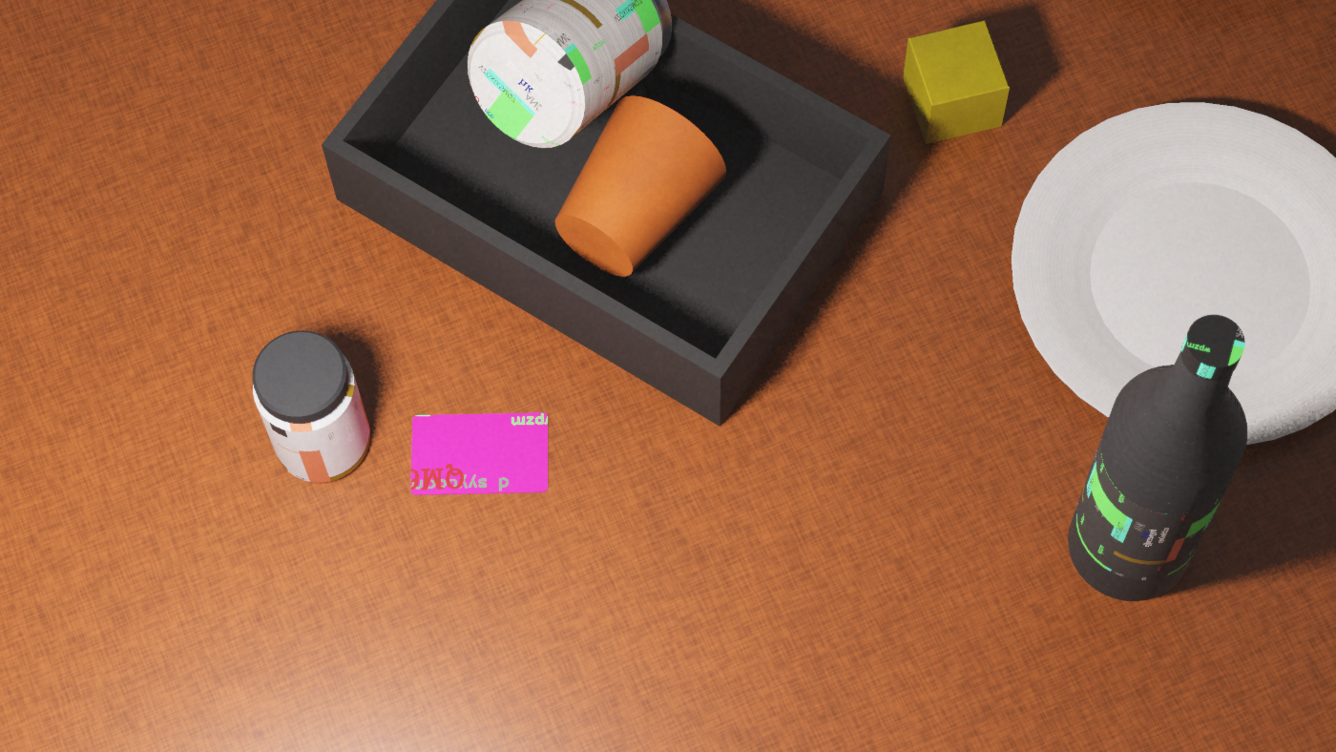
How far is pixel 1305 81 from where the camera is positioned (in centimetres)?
174.7

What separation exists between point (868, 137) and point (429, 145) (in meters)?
0.30

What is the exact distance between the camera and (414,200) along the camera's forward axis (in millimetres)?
1638

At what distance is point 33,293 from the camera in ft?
5.57

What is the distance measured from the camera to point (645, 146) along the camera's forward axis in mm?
1640

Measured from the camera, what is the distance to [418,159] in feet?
5.67

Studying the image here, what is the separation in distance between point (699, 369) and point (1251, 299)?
369mm

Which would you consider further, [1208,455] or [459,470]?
[459,470]

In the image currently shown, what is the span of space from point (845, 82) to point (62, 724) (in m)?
0.66

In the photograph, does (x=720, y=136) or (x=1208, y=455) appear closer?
(x=1208, y=455)

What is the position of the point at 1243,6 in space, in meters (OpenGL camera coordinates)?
(0.391, 0.251, -1.771)

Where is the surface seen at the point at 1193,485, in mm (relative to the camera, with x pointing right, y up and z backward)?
(288, -60, -1428)

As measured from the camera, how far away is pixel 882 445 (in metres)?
1.65

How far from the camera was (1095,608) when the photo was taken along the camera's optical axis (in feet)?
5.25

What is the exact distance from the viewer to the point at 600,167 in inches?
64.70

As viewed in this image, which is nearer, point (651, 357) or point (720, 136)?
point (651, 357)

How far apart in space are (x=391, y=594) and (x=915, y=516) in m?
0.33
